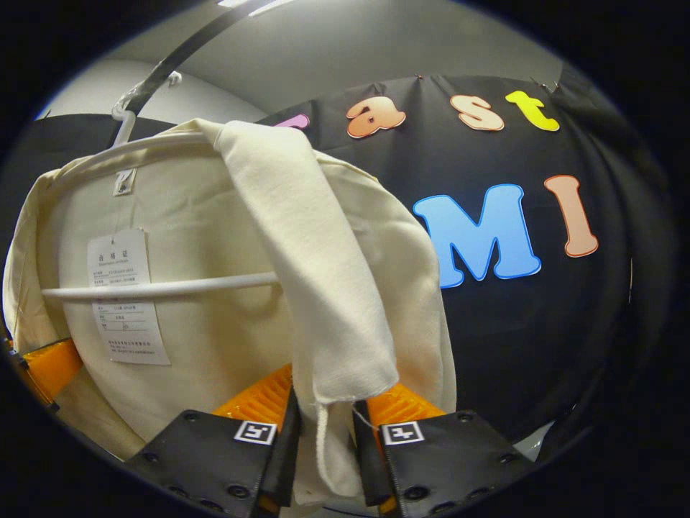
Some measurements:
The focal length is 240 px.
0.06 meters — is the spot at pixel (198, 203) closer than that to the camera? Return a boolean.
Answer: False
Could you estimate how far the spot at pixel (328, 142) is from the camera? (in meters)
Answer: Around 0.763 meters.
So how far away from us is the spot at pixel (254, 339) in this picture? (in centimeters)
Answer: Approximately 12.8 centimeters.
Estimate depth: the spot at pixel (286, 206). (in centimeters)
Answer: Depth: 7.6 centimeters.
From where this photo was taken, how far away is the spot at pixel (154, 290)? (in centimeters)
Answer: It's roughly 9.0 centimeters from the lens.
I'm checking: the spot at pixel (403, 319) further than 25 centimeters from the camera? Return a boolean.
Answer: False
